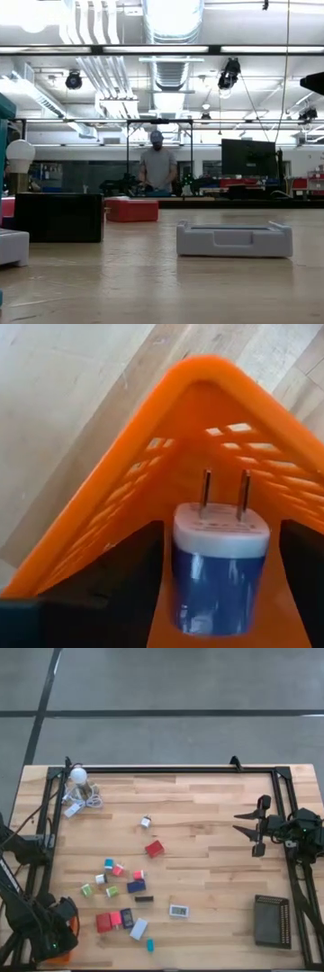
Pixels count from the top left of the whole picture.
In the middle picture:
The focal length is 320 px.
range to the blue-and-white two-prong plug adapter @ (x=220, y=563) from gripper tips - 0.03 metres
